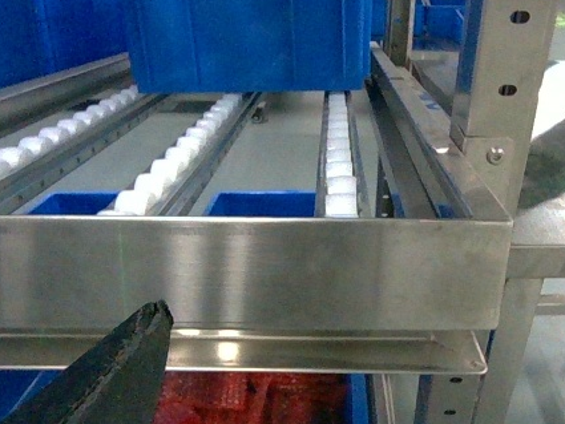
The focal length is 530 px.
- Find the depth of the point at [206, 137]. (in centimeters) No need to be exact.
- About 55 cm.
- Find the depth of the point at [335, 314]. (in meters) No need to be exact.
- About 0.29 m.
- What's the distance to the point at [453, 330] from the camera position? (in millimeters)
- About 292 mm.
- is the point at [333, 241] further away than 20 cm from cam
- Yes.
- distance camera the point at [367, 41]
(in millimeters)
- About 704 mm.
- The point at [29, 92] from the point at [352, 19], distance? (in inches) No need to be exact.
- About 16 in.
